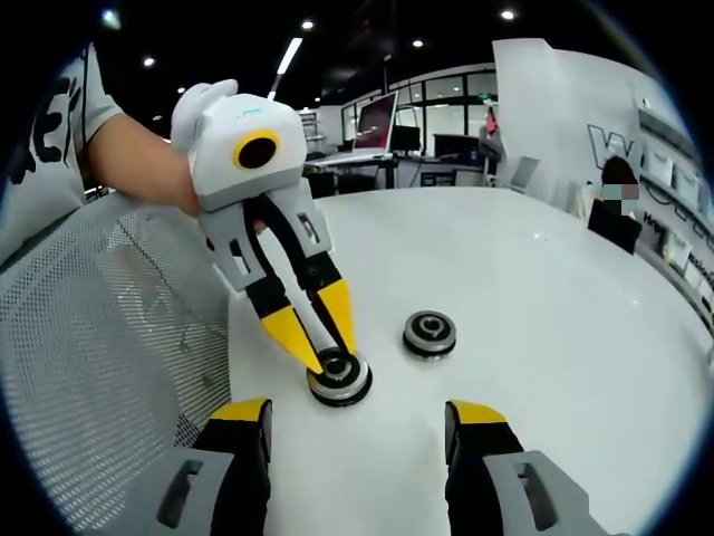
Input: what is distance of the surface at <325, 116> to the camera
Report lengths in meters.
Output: 3.912 meters.
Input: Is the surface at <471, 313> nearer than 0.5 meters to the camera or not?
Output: Yes.
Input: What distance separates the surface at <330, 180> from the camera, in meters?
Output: 3.007 meters.
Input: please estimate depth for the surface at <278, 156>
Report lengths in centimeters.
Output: 11.9 centimeters.
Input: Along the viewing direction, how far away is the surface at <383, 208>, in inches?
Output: 21.1 inches.
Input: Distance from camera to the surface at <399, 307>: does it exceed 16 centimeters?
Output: Yes.
